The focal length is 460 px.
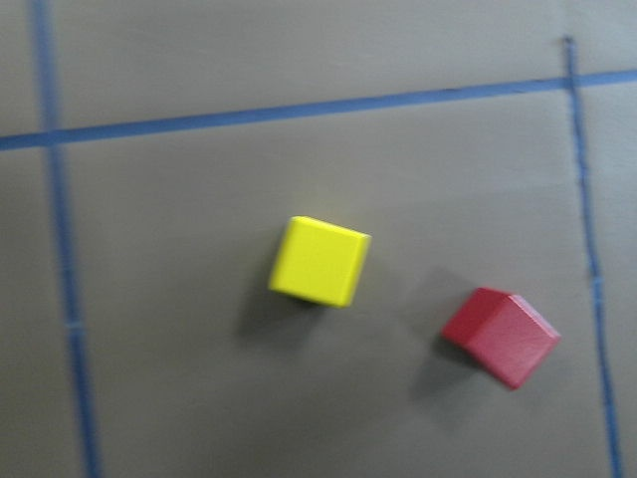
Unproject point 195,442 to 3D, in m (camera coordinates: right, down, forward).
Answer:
(-0.089, 0.145, 0.334)

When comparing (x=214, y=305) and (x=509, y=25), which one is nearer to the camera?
(x=214, y=305)

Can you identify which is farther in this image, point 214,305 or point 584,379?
point 584,379

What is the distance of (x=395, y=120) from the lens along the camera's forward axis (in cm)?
35.5

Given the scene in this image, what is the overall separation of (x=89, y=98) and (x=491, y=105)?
0.301 meters

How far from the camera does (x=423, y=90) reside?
1.174 ft

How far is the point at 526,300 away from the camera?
0.367m

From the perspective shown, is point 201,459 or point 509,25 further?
point 509,25

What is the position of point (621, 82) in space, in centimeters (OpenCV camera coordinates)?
(24.9, -13.1, 37.9)

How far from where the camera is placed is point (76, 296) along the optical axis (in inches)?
12.81

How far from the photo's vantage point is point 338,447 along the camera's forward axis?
1.139 feet

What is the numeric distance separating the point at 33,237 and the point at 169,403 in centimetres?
15.1

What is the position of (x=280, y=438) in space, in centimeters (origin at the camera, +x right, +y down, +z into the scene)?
(-2.9, 14.5, 34.2)

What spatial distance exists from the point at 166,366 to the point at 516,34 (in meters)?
0.370

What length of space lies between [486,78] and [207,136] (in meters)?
0.221

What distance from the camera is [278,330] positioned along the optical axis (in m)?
0.343

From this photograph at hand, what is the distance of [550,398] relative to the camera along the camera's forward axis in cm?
36.9

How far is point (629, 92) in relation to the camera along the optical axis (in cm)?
38.0

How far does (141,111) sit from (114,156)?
0.038m

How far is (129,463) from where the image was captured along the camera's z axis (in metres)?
0.328

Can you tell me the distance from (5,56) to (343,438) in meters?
0.366
